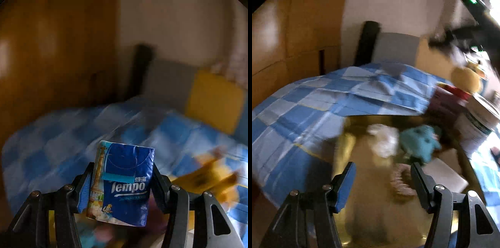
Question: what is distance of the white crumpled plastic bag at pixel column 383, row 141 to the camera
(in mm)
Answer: Roughly 237 mm.

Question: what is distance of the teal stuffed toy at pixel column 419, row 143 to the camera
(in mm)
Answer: I'd estimate 221 mm.

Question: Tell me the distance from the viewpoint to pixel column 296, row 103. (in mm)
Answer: Its depth is about 402 mm.

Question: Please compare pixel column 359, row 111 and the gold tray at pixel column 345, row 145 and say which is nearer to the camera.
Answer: Going with the gold tray at pixel column 345, row 145.

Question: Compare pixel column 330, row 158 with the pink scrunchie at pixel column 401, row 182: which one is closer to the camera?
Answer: Closer: the pink scrunchie at pixel column 401, row 182

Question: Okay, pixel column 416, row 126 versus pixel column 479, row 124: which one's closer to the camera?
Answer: Pixel column 479, row 124 is nearer.

